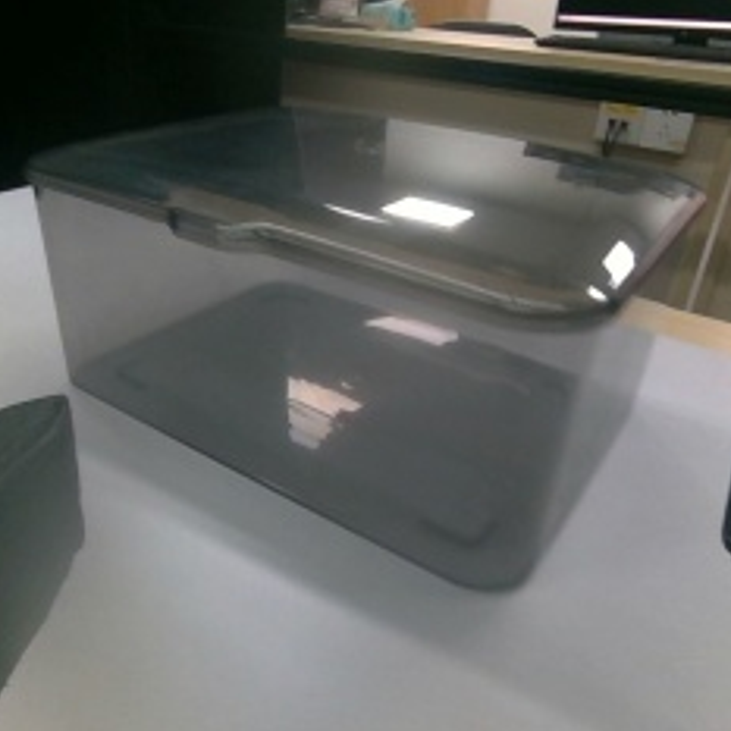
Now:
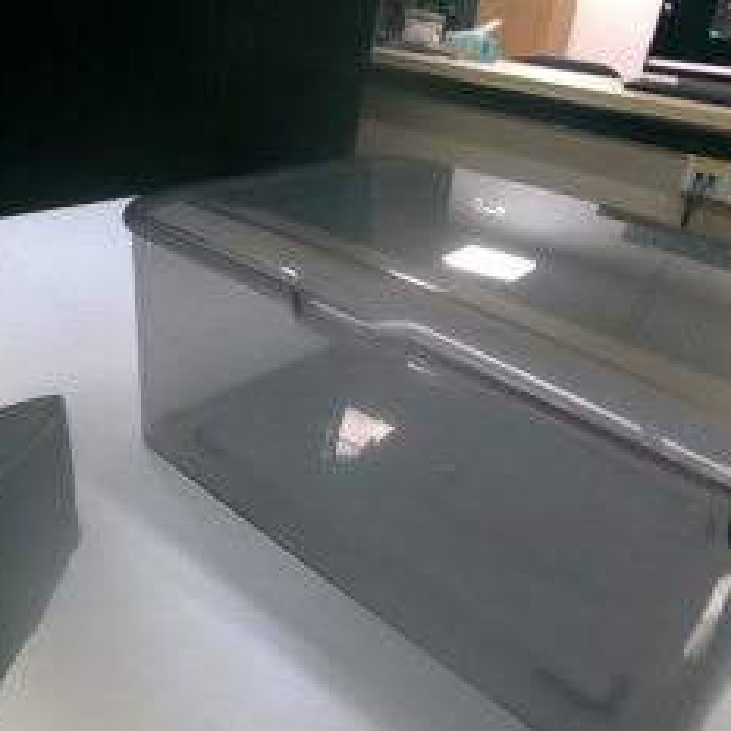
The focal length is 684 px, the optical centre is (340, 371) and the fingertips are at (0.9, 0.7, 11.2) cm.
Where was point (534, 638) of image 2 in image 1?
[415, 493]
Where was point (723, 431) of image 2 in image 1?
[541, 284]
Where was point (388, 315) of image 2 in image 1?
[248, 219]
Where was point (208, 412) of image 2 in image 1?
[131, 354]
